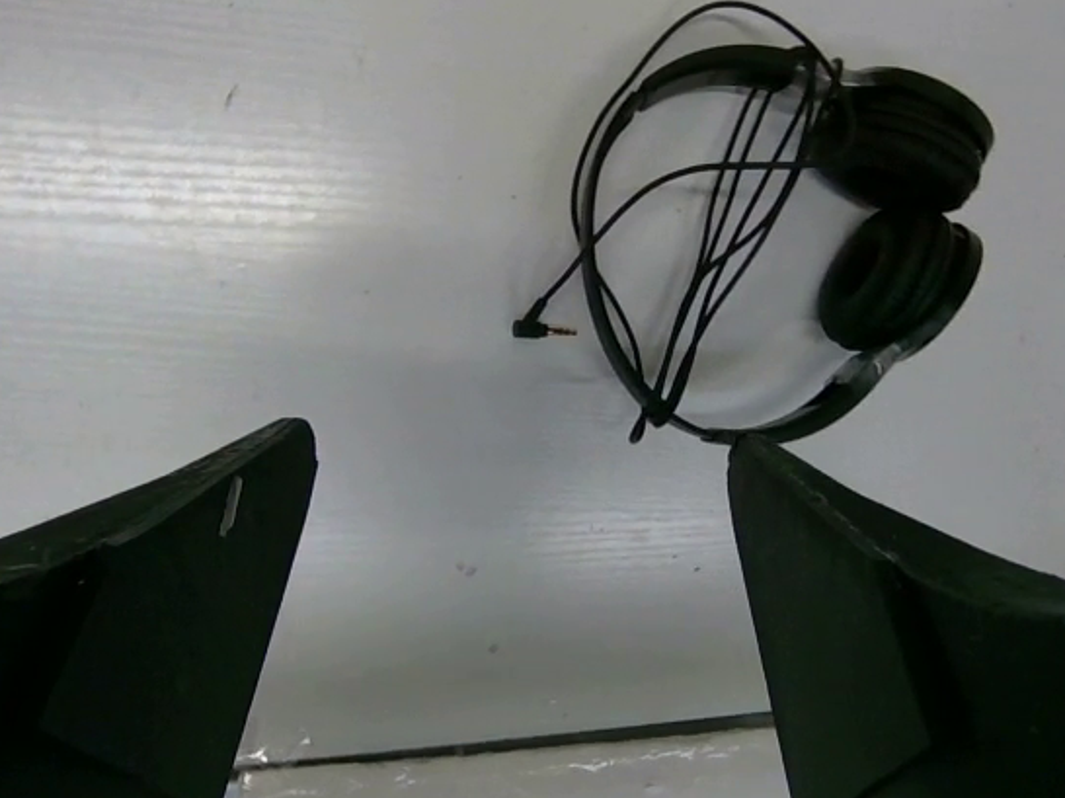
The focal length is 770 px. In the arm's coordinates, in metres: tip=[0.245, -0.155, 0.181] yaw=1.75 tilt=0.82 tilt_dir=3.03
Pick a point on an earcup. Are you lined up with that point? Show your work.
Earcup: at (896, 268)
Going straight down, the gripper lands at: (410, 353)
Gap right in the picture: about 0.186 m
Gap up in the picture: about 0.036 m
Picture right, in the arm's axes = (cos(yaw), sin(yaw)) = (cos(1.75), sin(1.75)) = (-0.178, 0.984)
Picture up, in the arm's axes = (-sin(yaw), cos(yaw)) = (-0.984, -0.178)
Move = gap right * picture right + gap up * picture up = 0.186 * (-0.178, 0.984) + 0.036 * (-0.984, -0.178) = (-0.069, 0.177) m
Goal = tip + move = (0.245, -0.155) + (-0.069, 0.177) = (0.176, 0.022) m
Distance to move = sqrt((-0.069)^2 + 0.177^2) = 0.190 m
Lined up (within 0.02 m)? 0.190 >= 0.02, so no
